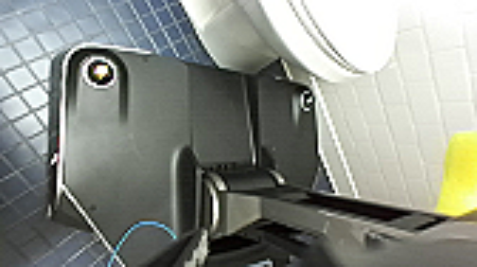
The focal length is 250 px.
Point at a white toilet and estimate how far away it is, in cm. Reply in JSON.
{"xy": [330, 35], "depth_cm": 50.8}
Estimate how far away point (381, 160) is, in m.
1.012
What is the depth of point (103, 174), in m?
0.437
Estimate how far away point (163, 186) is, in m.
0.489
